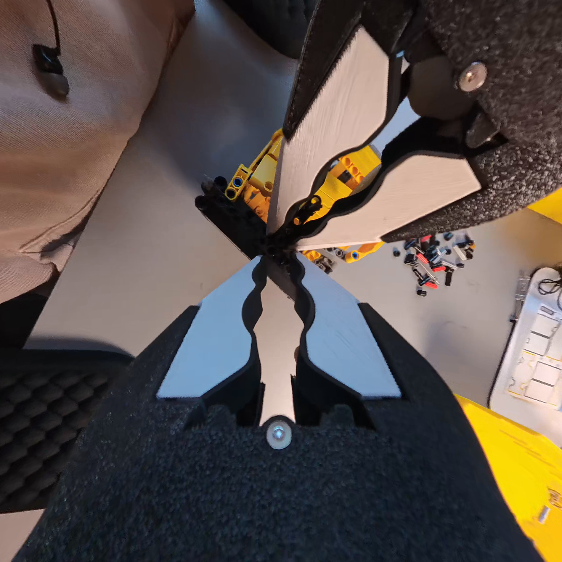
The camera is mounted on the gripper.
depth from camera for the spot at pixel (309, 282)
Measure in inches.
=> 4.3in
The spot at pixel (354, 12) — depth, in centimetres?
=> 6.7cm
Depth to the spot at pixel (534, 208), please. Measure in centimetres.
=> 32.2cm
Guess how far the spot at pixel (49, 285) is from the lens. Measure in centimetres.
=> 22.2cm
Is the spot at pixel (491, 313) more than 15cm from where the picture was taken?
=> Yes
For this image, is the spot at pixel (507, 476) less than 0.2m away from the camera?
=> No
